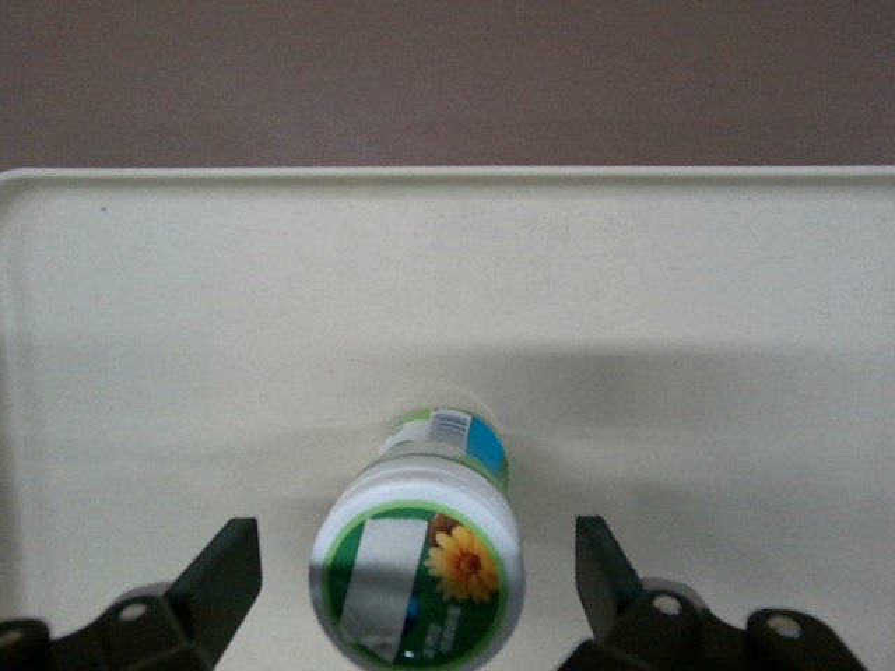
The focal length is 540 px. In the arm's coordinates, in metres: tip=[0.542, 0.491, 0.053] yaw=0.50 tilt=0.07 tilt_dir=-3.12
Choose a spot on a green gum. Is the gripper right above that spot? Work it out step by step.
Green gum: at (420, 552)
Spot straight below the gripper: (420, 521)
Error right in the image ≈ 0.004 m
Error up in the image ≈ 0.003 m
Image right, in the arm's axes = (cos(yaw), sin(yaw)) = (cos(0.50), sin(0.50)) = (0.878, 0.479)
Image up, in the arm's axes = (-sin(yaw), cos(yaw)) = (-0.479, 0.878)
Move = error right * image right + error up * image up = 0.004 * (0.878, 0.479) + 0.003 * (-0.479, 0.878) = (0.002, 0.005) m
Goal = tip + move = (0.542, 0.491) + (0.002, 0.005) = (0.544, 0.496) m
Length of the move = sqrt(0.002^2 + 0.005^2) = 0.005 m
Lined up (within 0.02 m)? 0.005 < 0.02, so yes
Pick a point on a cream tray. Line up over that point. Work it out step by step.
Cream tray: at (211, 308)
Spot straight below the gripper: (420, 521)
Error right in the image ≈ -0.089 m
Error up in the image ≈ 0.060 m
Image right, in the arm's axes = (cos(yaw), sin(yaw)) = (cos(0.50), sin(0.50)) = (0.878, 0.479)
Image up, in the arm's axes = (-sin(yaw), cos(yaw)) = (-0.479, 0.878)
Move = error right * image right + error up * image up = -0.089 * (0.878, 0.479) + 0.060 * (-0.479, 0.878) = (-0.107, 0.010) m
Goal = tip + move = (0.542, 0.491) + (-0.107, 0.010) = (0.435, 0.501) m
Length of the move = sqrt((-0.107)^2 + 0.010^2) = 0.107 m
Already lined up (within 0.02 m)? 0.107 >= 0.02, so no
